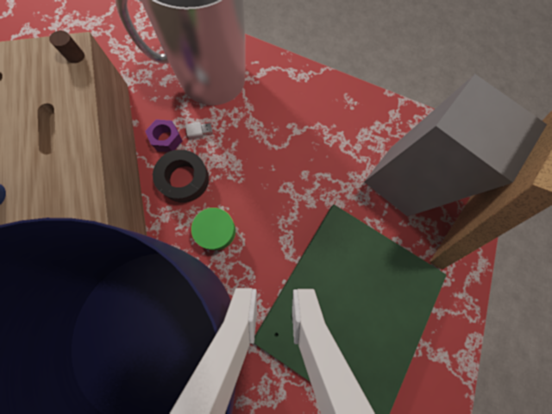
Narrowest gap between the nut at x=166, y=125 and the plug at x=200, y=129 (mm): 8
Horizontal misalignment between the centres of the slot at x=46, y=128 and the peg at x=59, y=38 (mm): 77
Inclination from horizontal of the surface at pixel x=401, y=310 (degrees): 0
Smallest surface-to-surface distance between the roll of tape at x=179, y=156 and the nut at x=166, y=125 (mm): 9
